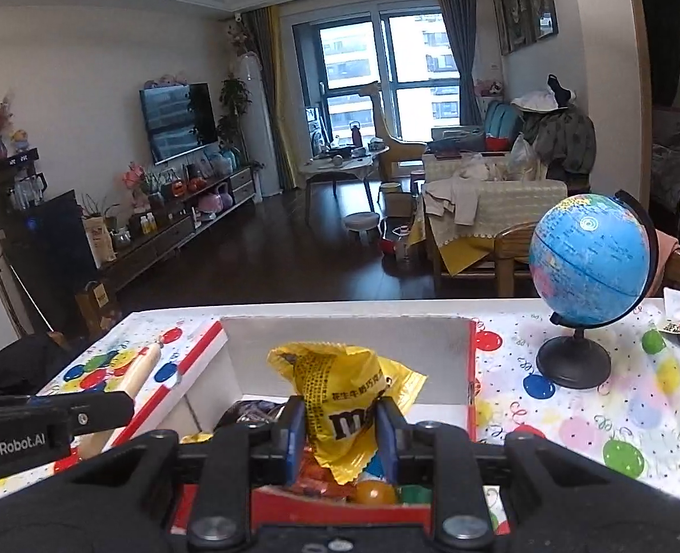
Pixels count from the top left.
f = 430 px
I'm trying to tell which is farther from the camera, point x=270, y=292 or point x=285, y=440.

Point x=270, y=292.

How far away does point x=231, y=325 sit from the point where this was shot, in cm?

Around 46.1 cm.

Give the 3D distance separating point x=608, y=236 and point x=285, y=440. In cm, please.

Around 36.8 cm.

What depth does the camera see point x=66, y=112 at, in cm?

Around 237.9 cm.

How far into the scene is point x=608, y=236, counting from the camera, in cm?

Around 34.0 cm.

